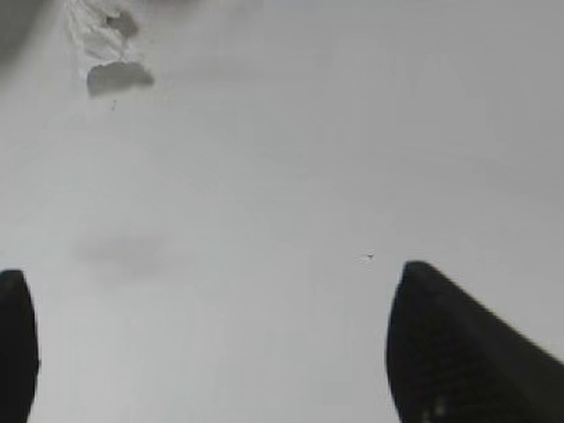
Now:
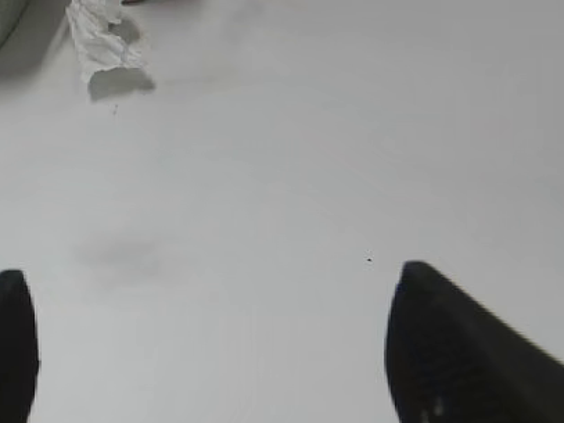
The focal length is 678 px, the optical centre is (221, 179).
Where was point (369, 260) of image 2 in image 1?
[368, 258]
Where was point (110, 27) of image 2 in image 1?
[108, 20]
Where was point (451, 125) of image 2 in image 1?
[450, 122]
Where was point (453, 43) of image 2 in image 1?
[454, 38]
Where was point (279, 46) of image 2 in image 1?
[278, 41]
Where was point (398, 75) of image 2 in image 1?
[398, 71]
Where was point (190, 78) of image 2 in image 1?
[189, 73]
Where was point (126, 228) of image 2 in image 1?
[125, 225]
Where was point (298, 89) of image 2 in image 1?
[298, 85]
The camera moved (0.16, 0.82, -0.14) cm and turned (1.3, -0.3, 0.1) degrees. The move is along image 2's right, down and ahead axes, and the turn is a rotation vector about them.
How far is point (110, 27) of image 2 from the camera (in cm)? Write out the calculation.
In image 1: (108, 20)
Lens distortion: small
Corrected for the turn = (108, 20) rotated by (-1.3, 0.3, -0.1) degrees = (112, 36)
Parallax in y = 36 - 27 = 9 px, too small to triangulate
Depth by eye: about 51.5 cm
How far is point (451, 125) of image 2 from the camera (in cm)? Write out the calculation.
In image 1: (450, 122)
Lens distortion: small
Corrected for the turn = (450, 122) rotated by (-1.3, 0.3, -0.1) degrees = (453, 137)
Parallax in y = 137 - 125 = 12 px
Pixels from centre = 137 - 179 = -42 px
Depth = (focal length * move down - pixels from centre * move ahead) / parallax = (678 * 0.82 - (-42) * (-0.14)) / 12 = (555.96 - 5.88) / 12 = 550.08 / 12 = 45.8 cm
